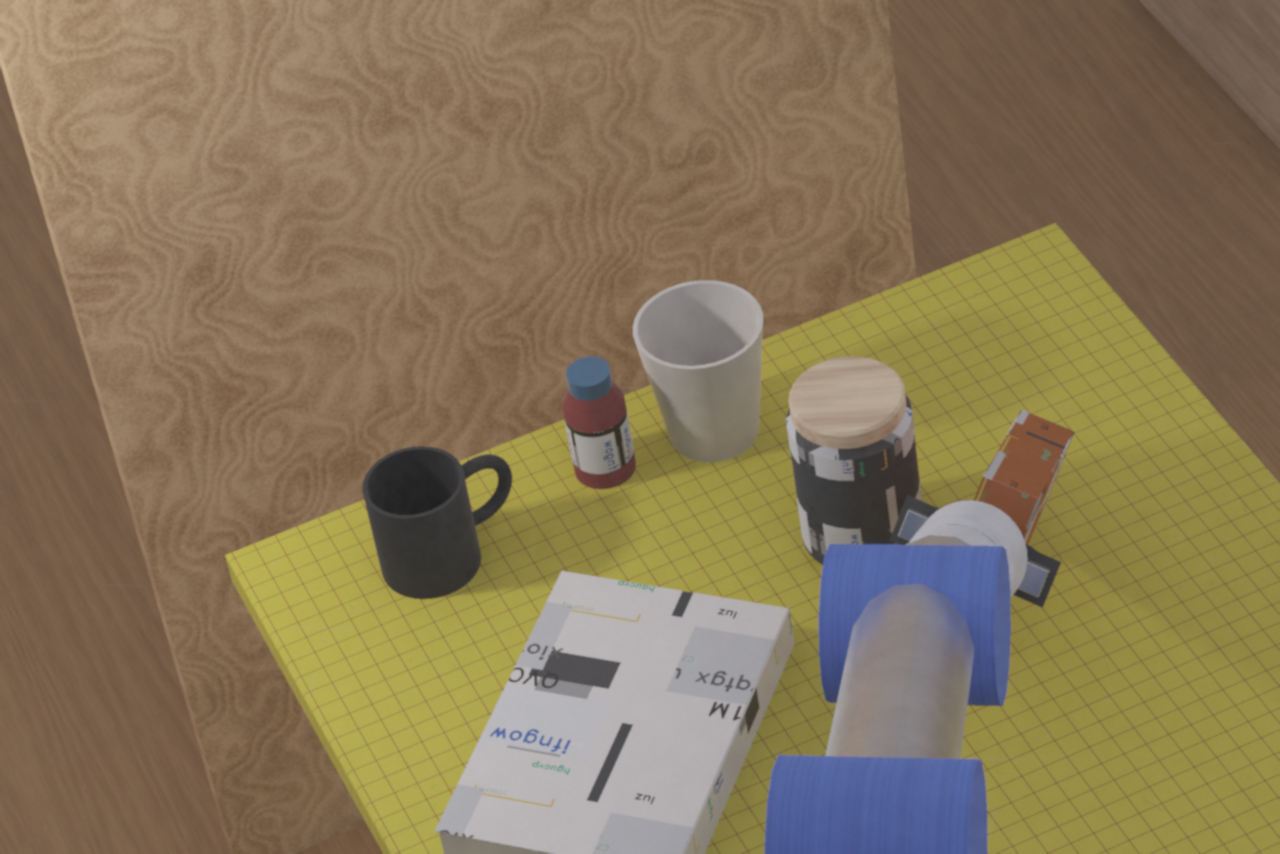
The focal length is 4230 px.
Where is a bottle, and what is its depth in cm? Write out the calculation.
Position in the image: (597, 425)
Edge pixels: (566, 428), (627, 417)
Apparent size = √((627 - 566)² + (428 - 417)²) = 62 px
Actual size ≈ 4.2 cm
Depth = focal length · actual size / apparent size = 4230 · 4.2 / 62 = 286.5 cm
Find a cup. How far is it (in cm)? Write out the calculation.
Position in the image: (704, 366)
Edge pixels: (698, 281), (698, 460)
Apparent size = 460 - 281 = 179 px
Actual size ≈ 12.3 cm
Depth = focal length · actual size / apparent size = 4230 · 12.3 / 179 = 290.7 cm
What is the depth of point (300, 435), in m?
3.271
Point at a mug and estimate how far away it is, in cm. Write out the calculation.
Position in the image: (429, 518)
Edge pixels: (423, 598), (441, 449)
Apparent size = √((441 - 423)² + (598 - 449)²) = 150 px
Actual size ≈ 10.1 cm
Depth = focal length · actual size / apparent size = 4230 · 10.1 / 150 = 284.8 cm
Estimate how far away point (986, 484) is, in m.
2.633
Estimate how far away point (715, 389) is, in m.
2.856
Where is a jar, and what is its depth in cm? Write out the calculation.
Position in the image: (851, 452)
Edge pixels: (793, 466), (915, 449)
Apparent size = √((915 - 793)² + (466 - 449)²) = 123 px
Actual size ≈ 8.0 cm
Depth = focal length · actual size / apparent size = 4230 · 8.0 / 123 = 275.1 cm
